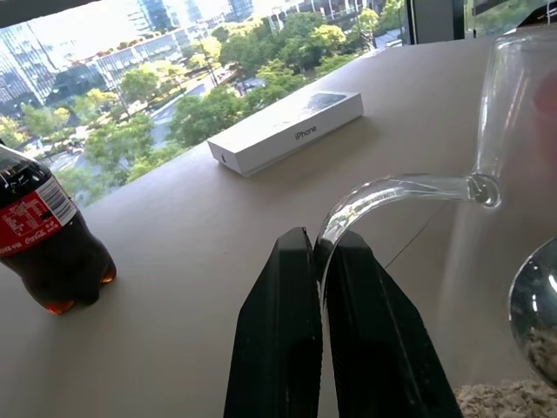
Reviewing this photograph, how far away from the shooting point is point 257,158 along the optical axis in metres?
0.371

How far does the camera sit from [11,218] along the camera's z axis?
0.693ft

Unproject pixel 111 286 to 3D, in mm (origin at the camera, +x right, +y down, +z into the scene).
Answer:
(-137, 63, 274)

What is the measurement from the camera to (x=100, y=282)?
26.7cm

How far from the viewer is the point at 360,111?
409 mm

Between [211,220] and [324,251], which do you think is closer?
[324,251]

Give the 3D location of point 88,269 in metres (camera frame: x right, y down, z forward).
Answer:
(-0.144, 0.046, 0.252)

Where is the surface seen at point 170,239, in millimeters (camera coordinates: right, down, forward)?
(-100, 29, 308)

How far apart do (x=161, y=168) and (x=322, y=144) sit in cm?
23.5

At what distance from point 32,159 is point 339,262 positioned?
0.242 metres

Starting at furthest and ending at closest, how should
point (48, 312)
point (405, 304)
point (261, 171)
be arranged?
point (261, 171) > point (48, 312) > point (405, 304)

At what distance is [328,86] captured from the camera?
0.565m

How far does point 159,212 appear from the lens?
0.368 meters

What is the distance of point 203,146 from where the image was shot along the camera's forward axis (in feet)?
1.648

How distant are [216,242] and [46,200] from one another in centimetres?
12.1

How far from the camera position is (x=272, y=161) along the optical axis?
377 millimetres

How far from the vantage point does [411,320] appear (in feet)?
0.211

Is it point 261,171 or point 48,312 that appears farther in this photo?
point 261,171

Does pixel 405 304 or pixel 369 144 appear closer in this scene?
pixel 405 304

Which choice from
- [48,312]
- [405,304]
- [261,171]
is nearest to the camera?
[405,304]

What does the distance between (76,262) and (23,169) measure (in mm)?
72

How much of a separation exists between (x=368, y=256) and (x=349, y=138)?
1.020 feet
